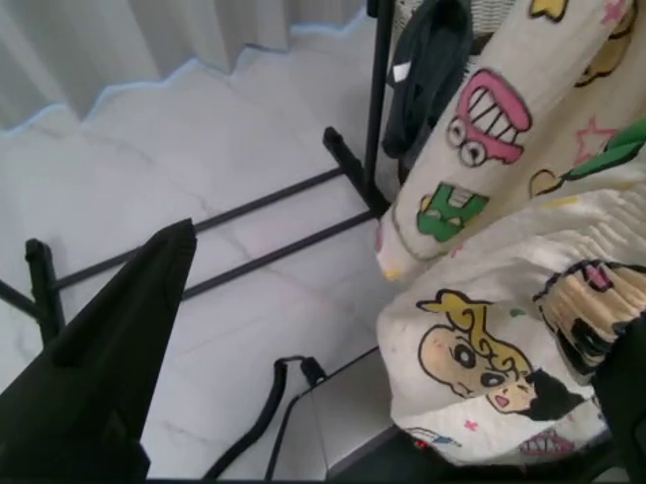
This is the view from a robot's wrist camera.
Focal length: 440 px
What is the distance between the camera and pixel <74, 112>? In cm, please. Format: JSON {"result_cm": 114.7}
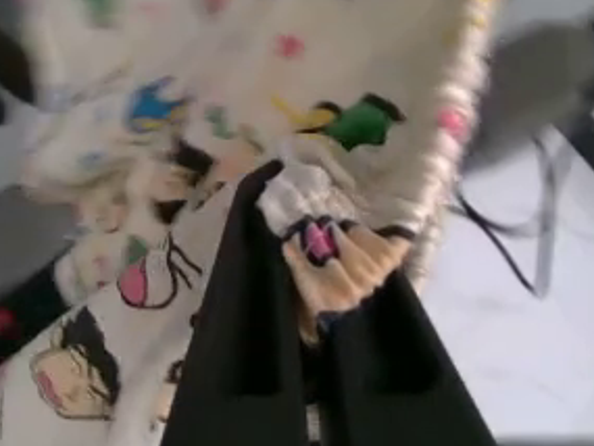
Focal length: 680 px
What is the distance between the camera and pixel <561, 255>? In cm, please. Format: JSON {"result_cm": 155.0}
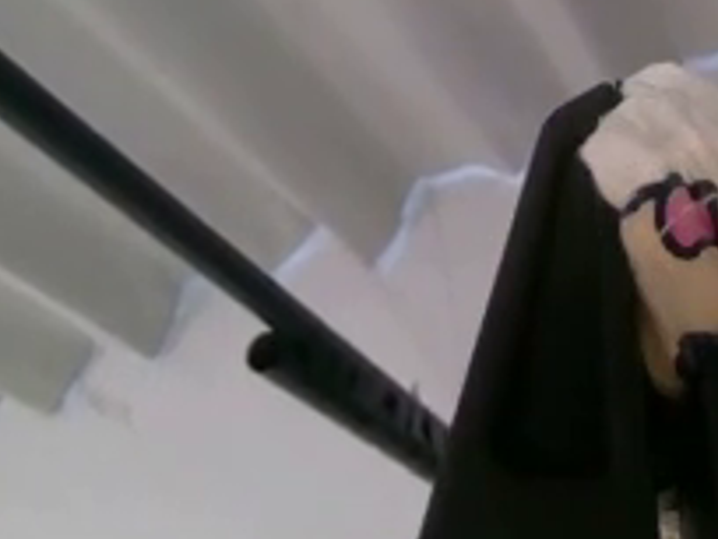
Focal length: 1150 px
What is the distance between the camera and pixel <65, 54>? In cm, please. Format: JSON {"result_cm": 130.6}
